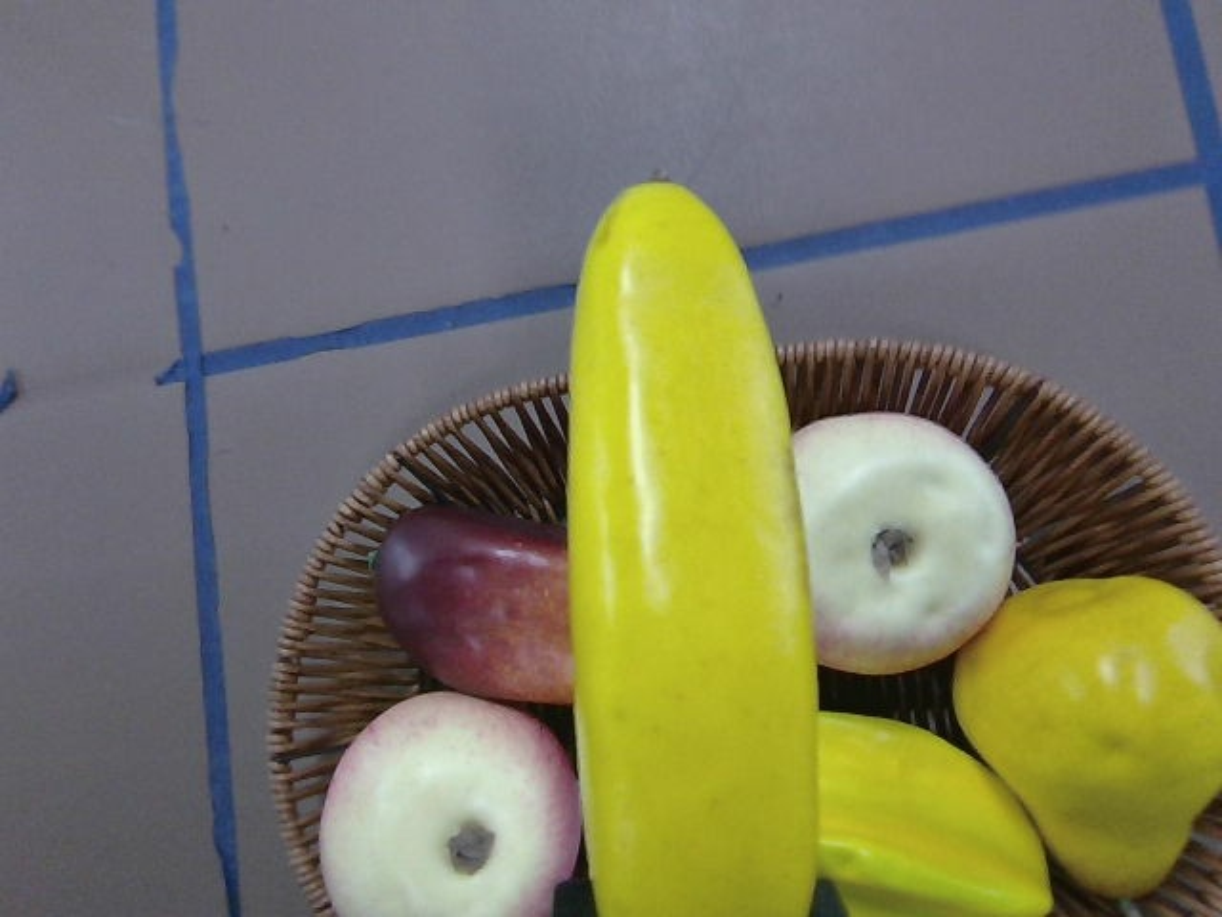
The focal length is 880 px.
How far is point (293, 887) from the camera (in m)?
0.339
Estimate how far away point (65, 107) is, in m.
0.394
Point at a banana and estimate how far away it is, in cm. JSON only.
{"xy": [694, 631], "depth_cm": 11.0}
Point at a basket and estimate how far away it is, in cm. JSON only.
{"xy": [1100, 511], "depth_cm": 28.3}
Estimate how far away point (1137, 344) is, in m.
0.314
